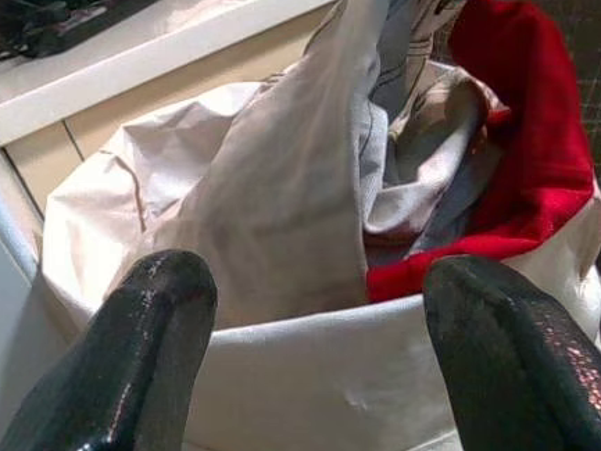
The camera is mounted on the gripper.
The point at (306,219) appears at a camera distance of 10.1 inches.
Of the point at (542,178) and the point at (81,153), the one sitting further away is the point at (81,153).
The distance between the camera and the point at (571,178) comes out to 9.6 inches.
From where the picture was taken, the point at (300,358) is about 9.8 inches away.
The point at (95,210) lies at roughly 18.0 inches from the camera.
The real-world distance between the point at (120,250) and the point at (300,358) is approximately 10.8 inches.
The distance between the camera and the point at (120,250) comes out to 18.6 inches.
